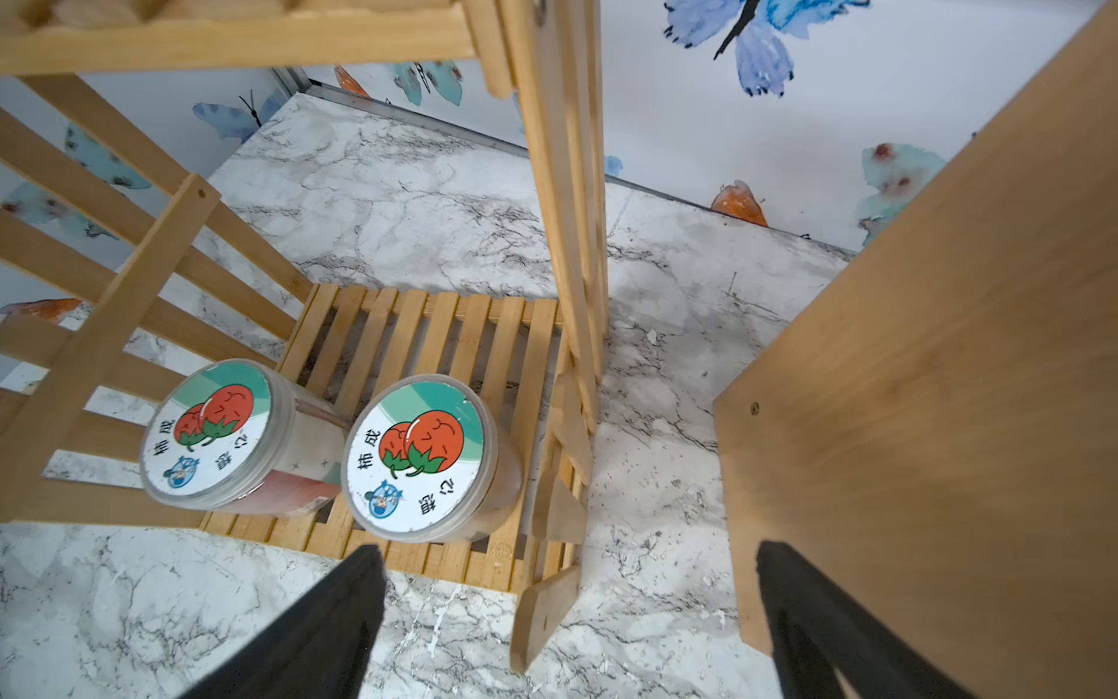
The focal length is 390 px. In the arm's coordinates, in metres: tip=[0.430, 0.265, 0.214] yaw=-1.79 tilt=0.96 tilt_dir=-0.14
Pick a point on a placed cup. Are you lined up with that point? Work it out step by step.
Placed cup: at (432, 476)
Spot straight below the gripper: (593, 570)
Gap right in the picture ≈ -0.078 m
Gap up in the picture ≈ 0.040 m
Picture right, in the arm's axes = (cos(yaw), sin(yaw)) = (cos(-1.79), sin(-1.79)) = (-0.217, -0.976)
Picture up, in the arm's axes = (-sin(yaw), cos(yaw)) = (0.976, -0.217)
Move = gap right × picture right + gap up × picture up = -0.078 × (-0.217, -0.976) + 0.040 × (0.976, -0.217) = (0.056, 0.067) m
New position = tip + move = (0.430, 0.265) + (0.056, 0.067) = (0.486, 0.332) m
Length of the move = √(0.056² + 0.067²) = 0.087 m
Lined up (within 0.02 m)? 0.087 ≥ 0.02, so no
